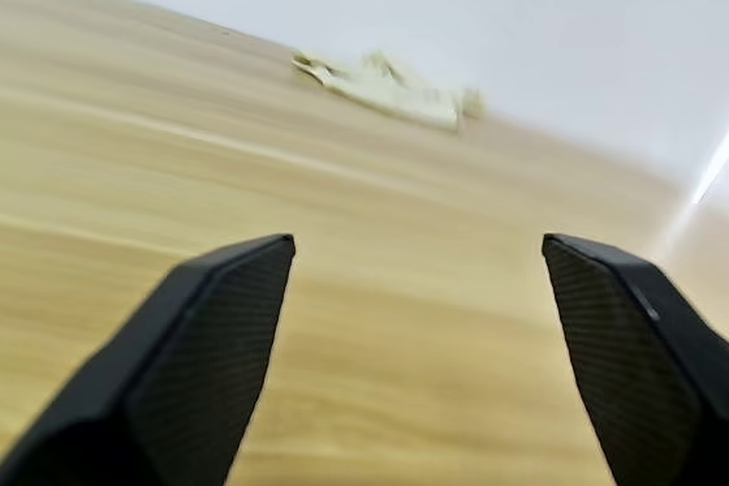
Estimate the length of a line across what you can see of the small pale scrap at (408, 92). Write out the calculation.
Real size ≈ 24.8 cm
Edge pixels: (311, 54), (468, 116)
Apparent size = √((468 − 311)² + (116 − 54)²) = 169 px
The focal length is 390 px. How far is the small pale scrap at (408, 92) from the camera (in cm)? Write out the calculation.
Distance = focal length × real size ÷ apparent size = 390 × 24.8 ÷ 169 = 57.2 cm
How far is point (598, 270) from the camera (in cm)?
7.3
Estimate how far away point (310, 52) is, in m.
0.56
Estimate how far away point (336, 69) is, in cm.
53.6
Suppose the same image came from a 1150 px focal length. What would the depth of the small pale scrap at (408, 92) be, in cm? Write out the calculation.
Distance = focal length × real size ÷ apparent size = 1150 × 24.8 ÷ 169 = 168.8 cm
